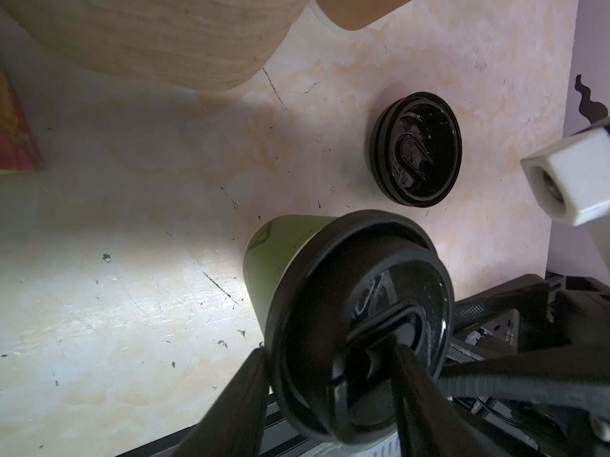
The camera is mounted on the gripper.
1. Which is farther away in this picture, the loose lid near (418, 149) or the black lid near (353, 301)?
The loose lid.
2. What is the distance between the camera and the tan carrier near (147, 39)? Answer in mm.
82 mm.
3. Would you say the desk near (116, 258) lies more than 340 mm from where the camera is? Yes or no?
No.
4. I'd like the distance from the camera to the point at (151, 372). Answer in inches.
7 in.
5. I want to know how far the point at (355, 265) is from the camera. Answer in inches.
3 in.
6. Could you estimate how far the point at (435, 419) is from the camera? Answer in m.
0.06 m.
